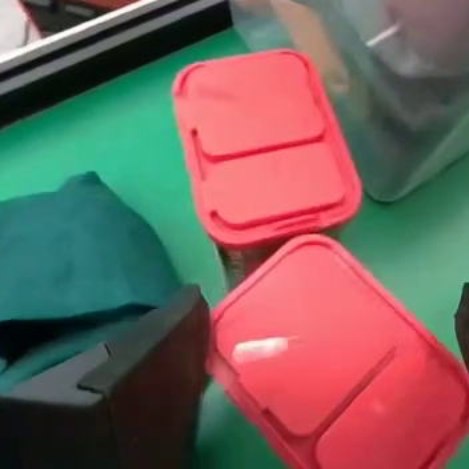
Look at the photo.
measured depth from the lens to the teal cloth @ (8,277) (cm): 15
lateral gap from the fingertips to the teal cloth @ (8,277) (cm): 11 left
